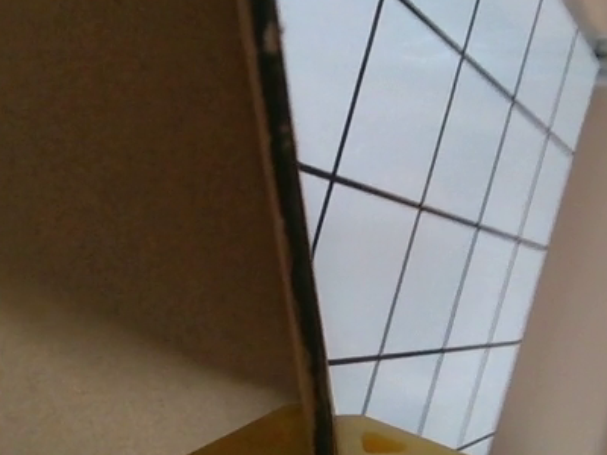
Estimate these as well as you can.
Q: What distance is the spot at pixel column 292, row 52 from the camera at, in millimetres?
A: Close to 258mm.
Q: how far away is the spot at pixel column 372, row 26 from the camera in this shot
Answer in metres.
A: Somewhere near 0.298m.
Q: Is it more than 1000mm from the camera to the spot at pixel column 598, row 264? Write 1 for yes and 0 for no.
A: 0
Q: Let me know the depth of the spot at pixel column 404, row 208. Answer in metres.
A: The camera is 0.366m from the spot at pixel column 404, row 208.
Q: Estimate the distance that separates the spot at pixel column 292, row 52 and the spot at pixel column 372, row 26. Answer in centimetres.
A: It comes to 6.1cm.
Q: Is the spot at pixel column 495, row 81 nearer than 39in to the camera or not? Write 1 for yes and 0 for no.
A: 1
